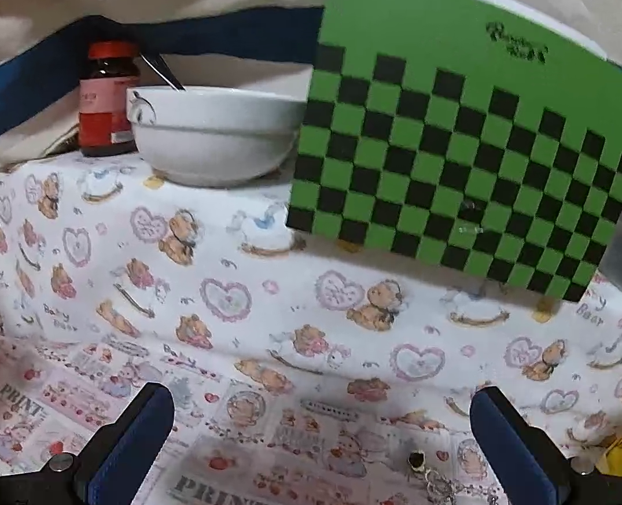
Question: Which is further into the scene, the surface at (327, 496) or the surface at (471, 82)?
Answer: surface at (327, 496)

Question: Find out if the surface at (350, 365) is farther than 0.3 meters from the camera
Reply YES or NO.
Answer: NO

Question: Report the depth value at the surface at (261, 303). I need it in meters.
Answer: 0.221

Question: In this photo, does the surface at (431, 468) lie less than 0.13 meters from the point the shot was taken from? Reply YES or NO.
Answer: NO

